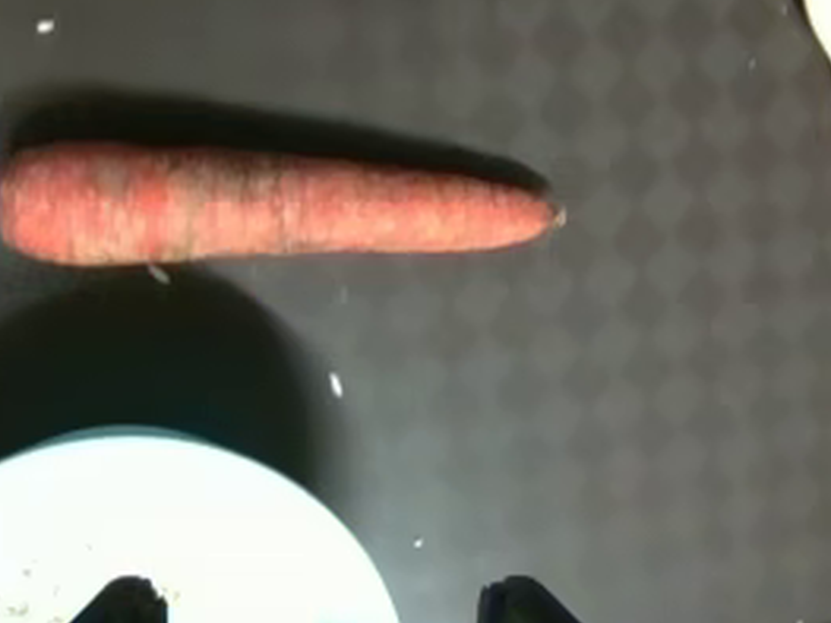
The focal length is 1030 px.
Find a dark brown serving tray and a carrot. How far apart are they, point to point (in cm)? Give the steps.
Dark brown serving tray: at (564, 412), depth ≈ 27.0 cm
Carrot: at (105, 203), depth ≈ 22.1 cm
Offset in the image plane ≈ 12.2 cm
Depth offset = 27.0 − 22.1 = 4.9 cm
Straight-line distance = √(offset in the image plane² + depth offset²) = √(12.2² + 4.9²) = 13.1 cm
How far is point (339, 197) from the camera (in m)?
0.235
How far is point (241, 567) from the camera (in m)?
0.237
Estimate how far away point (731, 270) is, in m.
0.274
